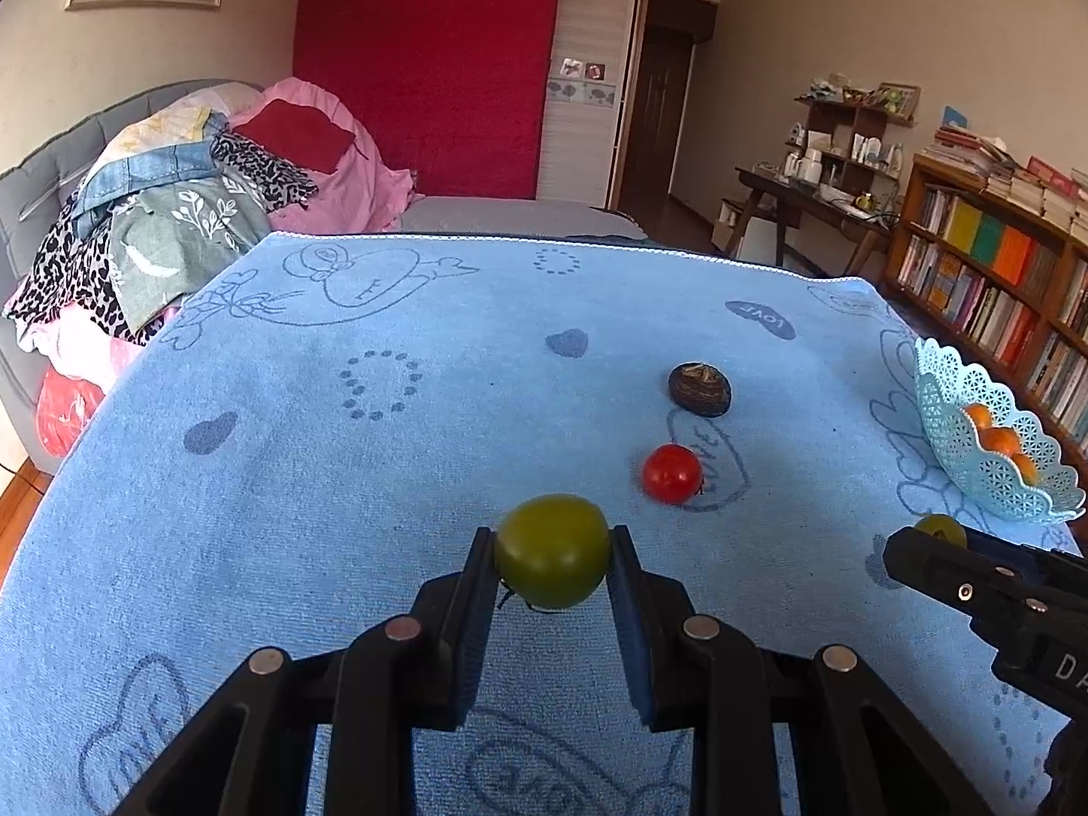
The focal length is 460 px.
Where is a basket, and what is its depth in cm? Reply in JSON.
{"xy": [942, 416], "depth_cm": 23.3}
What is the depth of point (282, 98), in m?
1.354
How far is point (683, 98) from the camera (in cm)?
435.2
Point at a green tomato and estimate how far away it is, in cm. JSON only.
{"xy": [554, 541], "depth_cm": 10.6}
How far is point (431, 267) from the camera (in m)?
0.388
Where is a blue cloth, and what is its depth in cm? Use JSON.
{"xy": [307, 450], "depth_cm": 21.2}
